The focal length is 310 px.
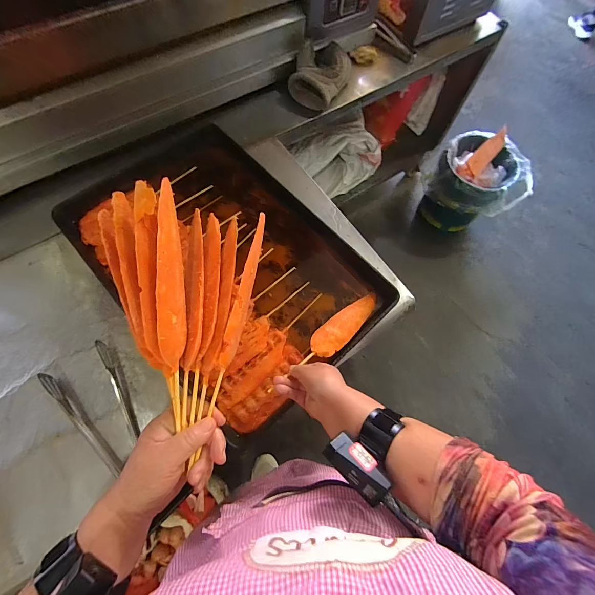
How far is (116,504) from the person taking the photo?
28.4 cm

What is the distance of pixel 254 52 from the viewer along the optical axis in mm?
819

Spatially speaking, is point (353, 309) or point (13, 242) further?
point (13, 242)

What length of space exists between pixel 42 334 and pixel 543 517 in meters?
0.753

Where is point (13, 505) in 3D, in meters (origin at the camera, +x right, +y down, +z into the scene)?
(-0.437, 0.319, 0.481)

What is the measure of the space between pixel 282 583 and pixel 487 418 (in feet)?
4.401

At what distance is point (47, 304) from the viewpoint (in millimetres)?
602

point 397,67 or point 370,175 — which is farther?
point 370,175

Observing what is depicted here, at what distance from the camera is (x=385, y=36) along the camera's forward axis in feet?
3.268

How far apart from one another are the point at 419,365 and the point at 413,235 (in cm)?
66.5

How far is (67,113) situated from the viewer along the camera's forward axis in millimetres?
707

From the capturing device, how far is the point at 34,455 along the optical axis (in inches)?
19.78

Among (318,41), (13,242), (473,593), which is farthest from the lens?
(318,41)

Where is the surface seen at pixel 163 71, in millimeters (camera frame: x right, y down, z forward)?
(-331, -557, 771)

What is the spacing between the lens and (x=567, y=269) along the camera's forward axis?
1513 mm

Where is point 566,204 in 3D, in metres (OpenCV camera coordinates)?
(1.418, -0.491, 1.654)

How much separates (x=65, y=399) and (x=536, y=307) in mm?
1751

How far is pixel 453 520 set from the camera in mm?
283

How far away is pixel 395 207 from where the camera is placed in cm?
160.3

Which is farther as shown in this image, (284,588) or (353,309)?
(353,309)

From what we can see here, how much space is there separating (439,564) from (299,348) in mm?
395

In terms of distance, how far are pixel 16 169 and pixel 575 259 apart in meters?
2.175

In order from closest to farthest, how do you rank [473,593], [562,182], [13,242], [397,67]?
1. [473,593]
2. [13,242]
3. [397,67]
4. [562,182]
